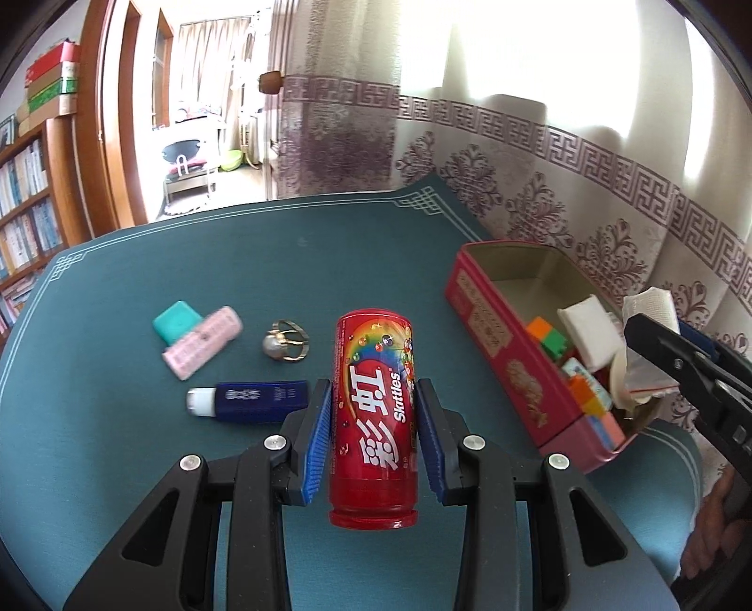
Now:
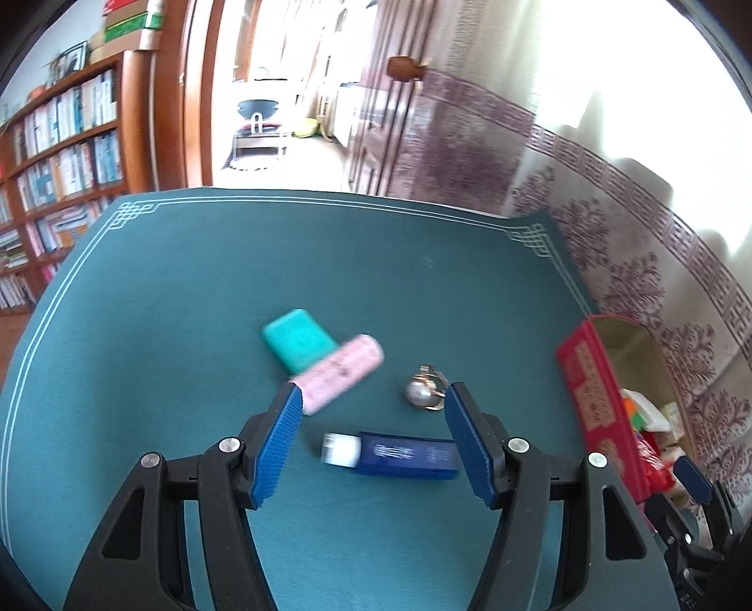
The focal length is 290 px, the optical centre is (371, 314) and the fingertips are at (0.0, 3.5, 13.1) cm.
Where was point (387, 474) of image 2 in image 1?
[244, 418]
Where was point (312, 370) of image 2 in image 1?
[180, 341]
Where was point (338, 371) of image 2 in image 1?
[199, 337]
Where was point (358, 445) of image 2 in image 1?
[213, 394]
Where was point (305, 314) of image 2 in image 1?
[183, 303]
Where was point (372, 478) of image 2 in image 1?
[237, 427]
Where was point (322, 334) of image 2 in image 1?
[195, 315]
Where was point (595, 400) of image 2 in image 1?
[487, 324]
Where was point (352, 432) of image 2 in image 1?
[211, 385]
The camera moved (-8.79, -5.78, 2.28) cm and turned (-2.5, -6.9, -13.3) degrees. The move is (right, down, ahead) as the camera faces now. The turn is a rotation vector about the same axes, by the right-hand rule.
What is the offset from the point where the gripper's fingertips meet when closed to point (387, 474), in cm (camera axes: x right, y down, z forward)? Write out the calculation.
Match in image 1: (244, 418)
Lens distortion: too large to triangulate
Estimated depth ≈ 16.1 cm
Right of the camera ≈ 1.0 cm
Down from the camera ≈ 10.0 cm
From the fingertips = (right, down, depth) − fingertips = (1.0, 10.0, 16.1) − (0.0, 3.5, 13.1) = (1.0, 6.5, 3.0) cm
Between the fingers? no
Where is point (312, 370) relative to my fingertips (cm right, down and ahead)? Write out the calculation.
Match in image 1: (180, 341)
Lens distortion: too large to triangulate
Estimated depth ≈ 18.7 cm
Right of the camera ≈ -3.9 cm
Down from the camera ≈ 3.8 cm
From the fingertips = (right, down, depth) − fingertips = (-3.9, 3.8, 18.7) − (0.0, 3.5, 13.1) = (-3.9, 0.3, 5.6) cm
Between the fingers? no
